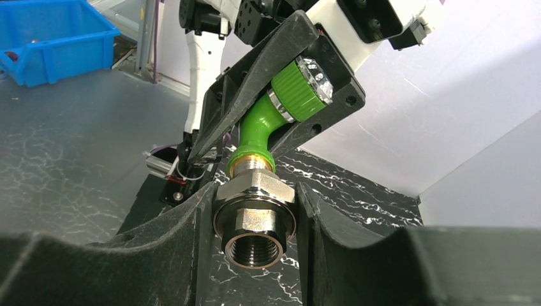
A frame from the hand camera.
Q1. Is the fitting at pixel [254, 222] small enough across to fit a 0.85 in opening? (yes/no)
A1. no

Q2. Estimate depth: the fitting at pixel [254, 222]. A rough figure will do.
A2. approx. 11 cm

